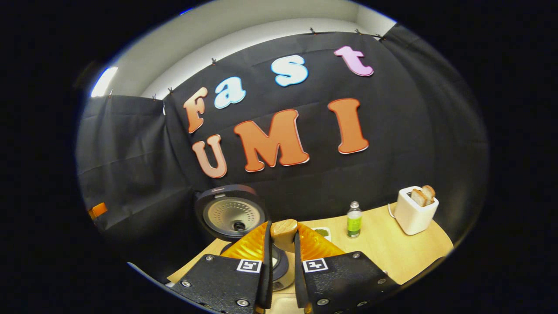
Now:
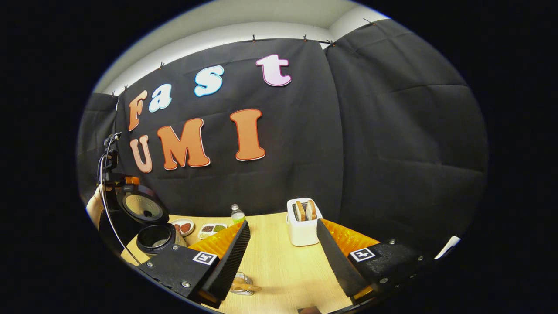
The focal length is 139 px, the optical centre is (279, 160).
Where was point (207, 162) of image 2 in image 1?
[305, 158]
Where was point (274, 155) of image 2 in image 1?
[376, 145]
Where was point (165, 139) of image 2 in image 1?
[247, 136]
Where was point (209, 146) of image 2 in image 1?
[305, 140]
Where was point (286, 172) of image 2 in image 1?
[387, 163]
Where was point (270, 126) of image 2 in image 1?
[368, 116]
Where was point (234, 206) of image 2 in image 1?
[354, 204]
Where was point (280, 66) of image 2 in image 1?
[358, 57]
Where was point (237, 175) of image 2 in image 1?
[339, 170]
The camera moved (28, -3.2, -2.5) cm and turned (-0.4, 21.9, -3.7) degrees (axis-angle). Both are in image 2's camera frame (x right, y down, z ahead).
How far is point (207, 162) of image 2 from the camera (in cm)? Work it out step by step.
Same point in image 1: (305, 158)
Lens distortion: too large to triangulate
Depth by eye ≈ 72.6 cm
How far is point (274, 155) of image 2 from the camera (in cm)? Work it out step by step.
Same point in image 1: (376, 145)
Lens distortion: too large to triangulate
Depth by eye ≈ 75.8 cm
